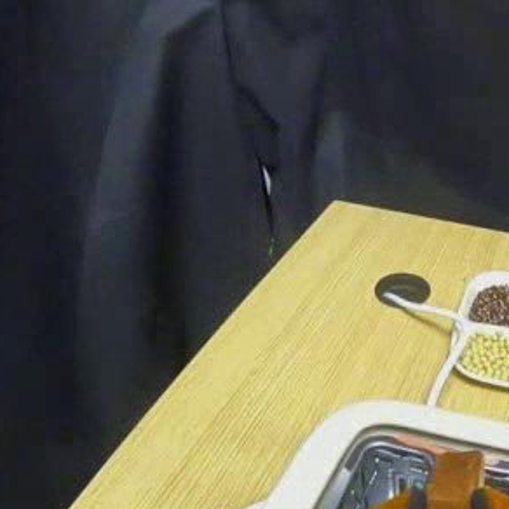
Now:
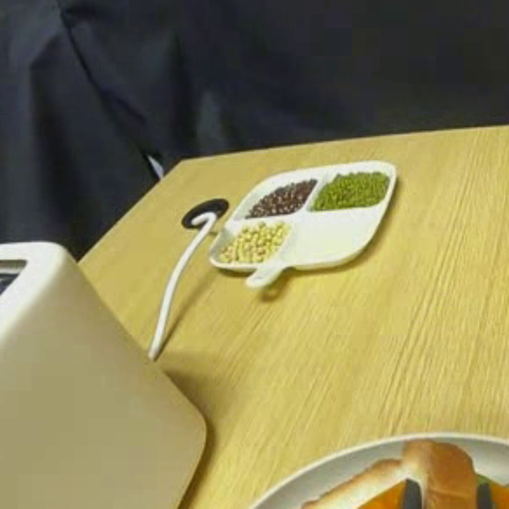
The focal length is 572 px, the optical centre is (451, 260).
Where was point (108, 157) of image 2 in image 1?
[222, 158]
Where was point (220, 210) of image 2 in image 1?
[415, 290]
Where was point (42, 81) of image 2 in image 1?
[177, 56]
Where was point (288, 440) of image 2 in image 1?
out of view
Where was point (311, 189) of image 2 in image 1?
out of view
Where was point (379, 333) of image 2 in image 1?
out of view
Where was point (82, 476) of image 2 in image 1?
out of view
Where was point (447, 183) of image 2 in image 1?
out of view
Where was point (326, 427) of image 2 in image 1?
out of view
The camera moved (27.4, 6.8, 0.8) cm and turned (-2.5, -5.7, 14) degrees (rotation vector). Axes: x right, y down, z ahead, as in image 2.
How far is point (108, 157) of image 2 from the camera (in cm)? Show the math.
In image 1: (222, 158)
Lens distortion: too large to triangulate
Depth by eye ≈ 83.6 cm
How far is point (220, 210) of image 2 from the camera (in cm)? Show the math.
In image 1: (415, 290)
Lens distortion: too large to triangulate
Depth by eye ≈ 56.5 cm
